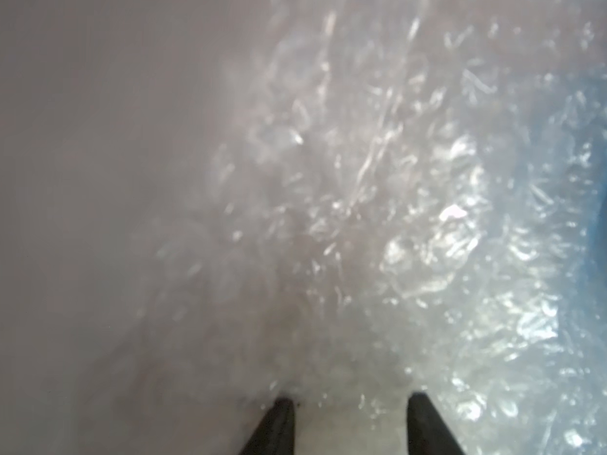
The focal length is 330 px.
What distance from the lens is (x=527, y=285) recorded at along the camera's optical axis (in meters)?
0.10

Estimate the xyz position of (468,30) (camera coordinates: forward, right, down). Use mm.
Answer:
(76, 41, -46)

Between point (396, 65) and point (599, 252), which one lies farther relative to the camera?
point (599, 252)

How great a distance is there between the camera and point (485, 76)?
0.08 m

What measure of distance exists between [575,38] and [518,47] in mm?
23

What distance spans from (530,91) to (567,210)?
0.122 feet

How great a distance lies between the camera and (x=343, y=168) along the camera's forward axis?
8.0 cm

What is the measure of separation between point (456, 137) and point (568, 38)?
48 millimetres

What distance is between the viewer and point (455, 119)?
0.259 feet

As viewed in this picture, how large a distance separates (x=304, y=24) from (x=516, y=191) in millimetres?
71

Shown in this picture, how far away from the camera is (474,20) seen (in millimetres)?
76

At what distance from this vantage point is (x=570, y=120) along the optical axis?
0.286 ft

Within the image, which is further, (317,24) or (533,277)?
(533,277)

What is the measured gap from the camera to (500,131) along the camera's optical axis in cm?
8.3

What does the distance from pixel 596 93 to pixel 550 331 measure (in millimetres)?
73

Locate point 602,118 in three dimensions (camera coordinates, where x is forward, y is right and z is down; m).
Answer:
(0.088, 0.091, -0.031)

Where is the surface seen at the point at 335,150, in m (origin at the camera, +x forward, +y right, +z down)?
(0.079, 0.008, -0.017)

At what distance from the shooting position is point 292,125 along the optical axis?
0.08 metres

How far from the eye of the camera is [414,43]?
73mm

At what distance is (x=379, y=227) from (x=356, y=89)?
33 millimetres
